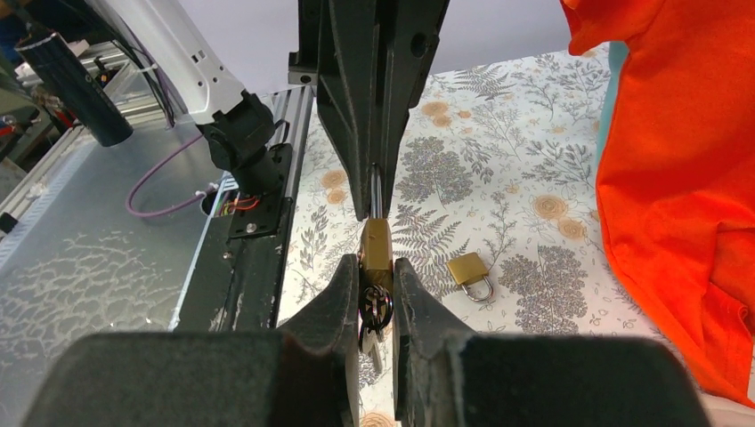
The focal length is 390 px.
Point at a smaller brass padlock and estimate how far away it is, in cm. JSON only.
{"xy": [467, 269], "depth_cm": 42.1}
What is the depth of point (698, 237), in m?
0.349
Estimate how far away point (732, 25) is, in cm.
26.5
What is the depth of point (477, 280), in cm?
42.0
